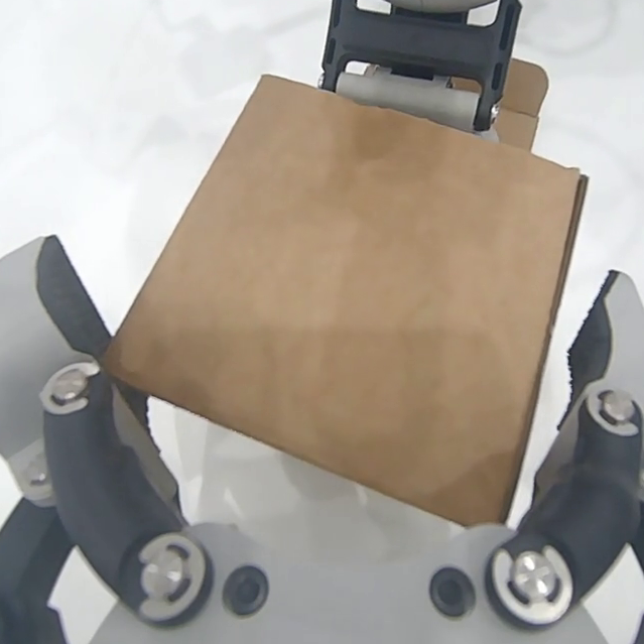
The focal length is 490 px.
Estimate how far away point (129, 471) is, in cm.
7.1
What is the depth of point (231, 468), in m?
0.16
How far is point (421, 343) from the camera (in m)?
0.09
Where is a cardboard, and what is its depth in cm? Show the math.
Position in the image: (350, 296)
Edges: (208, 173), (553, 320)
Size in pixels = sqrt((553 - 208)^2 + (320 - 173)^2) = 375 px
Physical size ≈ 7.9 cm
Depth = focal length * physical size / size in pixels = 490 * 7.9 / 375 = 10.3 cm
